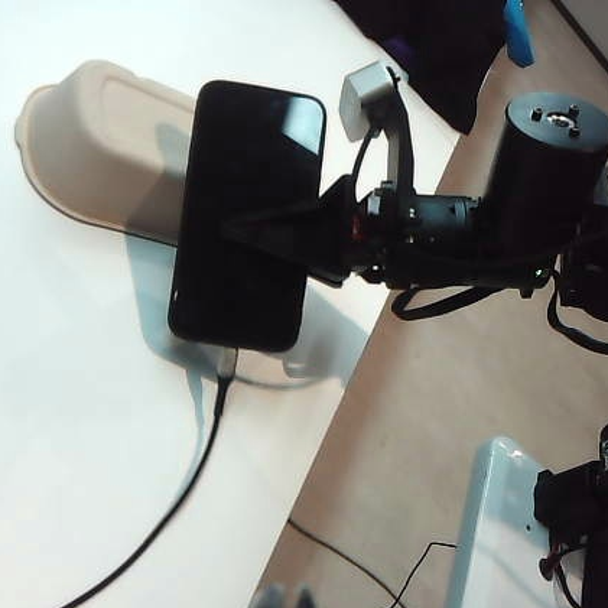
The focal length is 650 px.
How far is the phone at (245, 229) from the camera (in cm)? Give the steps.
Real size ≈ 16.7 cm
Edges: (231, 346), (264, 88)
Apparent size = sqrt((264 - 231)^2 + (346 - 88)^2) = 260 px
Depth = focal length * real size / apparent size = 650 * 16.7 / 260 = 41.8 cm
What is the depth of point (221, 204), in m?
0.410
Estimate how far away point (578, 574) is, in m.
0.621
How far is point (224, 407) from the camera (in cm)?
44.1
